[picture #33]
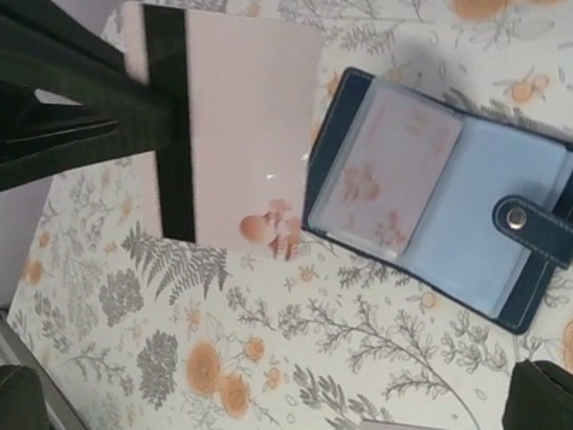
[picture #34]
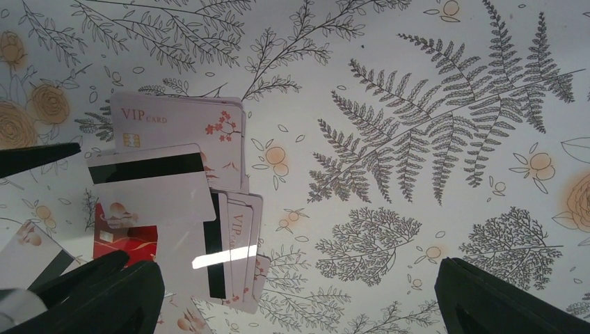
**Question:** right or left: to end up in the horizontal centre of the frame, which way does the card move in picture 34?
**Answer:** right

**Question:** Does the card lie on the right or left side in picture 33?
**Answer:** right

